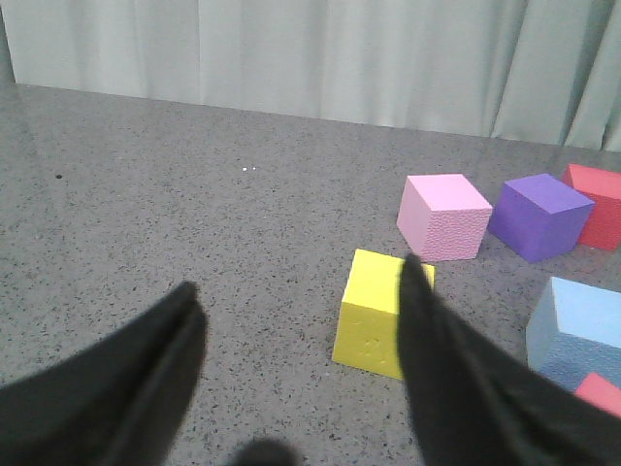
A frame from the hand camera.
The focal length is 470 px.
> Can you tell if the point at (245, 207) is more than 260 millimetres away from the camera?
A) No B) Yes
B
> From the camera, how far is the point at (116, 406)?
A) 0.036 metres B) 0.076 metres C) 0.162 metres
B
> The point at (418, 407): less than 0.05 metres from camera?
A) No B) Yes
A
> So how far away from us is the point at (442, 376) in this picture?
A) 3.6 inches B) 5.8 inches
A
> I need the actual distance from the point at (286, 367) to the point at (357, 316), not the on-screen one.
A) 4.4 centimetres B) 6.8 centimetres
B
